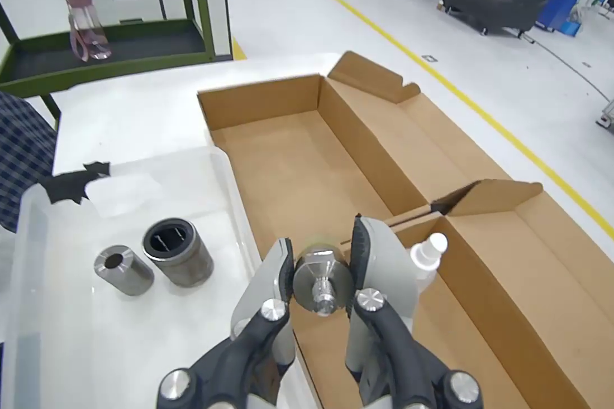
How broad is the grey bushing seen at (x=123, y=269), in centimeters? 4.0 cm
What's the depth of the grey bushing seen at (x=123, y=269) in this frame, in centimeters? 26.2 cm
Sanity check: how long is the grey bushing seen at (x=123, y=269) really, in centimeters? 6.1 cm
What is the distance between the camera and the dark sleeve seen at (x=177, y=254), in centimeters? 25.5 cm
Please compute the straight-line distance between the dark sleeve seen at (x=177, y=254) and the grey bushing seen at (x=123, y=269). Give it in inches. 2.5 in
